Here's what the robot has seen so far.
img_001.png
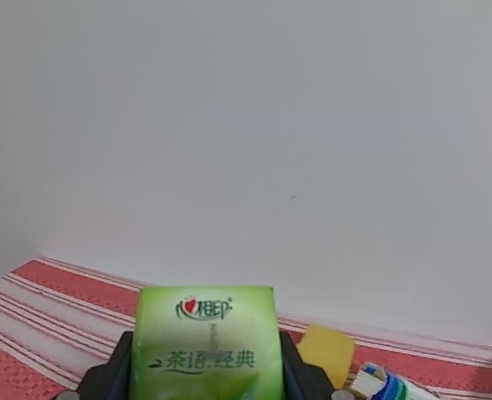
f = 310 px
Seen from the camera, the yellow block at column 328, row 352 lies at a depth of 242mm.
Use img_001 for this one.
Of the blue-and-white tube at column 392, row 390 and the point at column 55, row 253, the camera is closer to the blue-and-white tube at column 392, row 390.
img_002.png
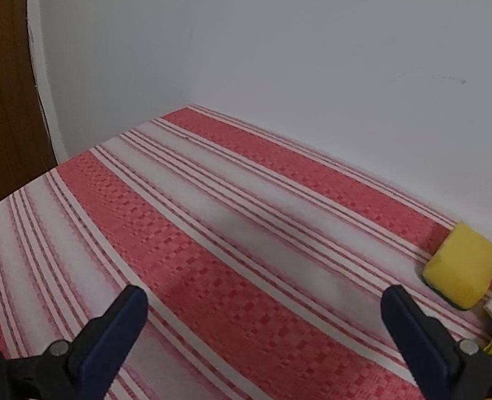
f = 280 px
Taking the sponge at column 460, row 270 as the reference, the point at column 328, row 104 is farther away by 155mm.
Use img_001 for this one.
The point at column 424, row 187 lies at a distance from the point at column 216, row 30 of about 282mm.
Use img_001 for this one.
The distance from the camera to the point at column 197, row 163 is 353mm.
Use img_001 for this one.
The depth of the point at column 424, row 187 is 309mm.
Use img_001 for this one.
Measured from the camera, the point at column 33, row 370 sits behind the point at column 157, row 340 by 105mm.
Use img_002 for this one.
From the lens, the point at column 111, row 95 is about 664mm away.
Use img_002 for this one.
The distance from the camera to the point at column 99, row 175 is 299mm.
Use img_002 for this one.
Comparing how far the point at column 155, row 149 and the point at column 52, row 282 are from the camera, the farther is the point at column 155, row 149.
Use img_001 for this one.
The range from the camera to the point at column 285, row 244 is 352mm.
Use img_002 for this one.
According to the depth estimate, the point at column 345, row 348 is 156mm from the camera.
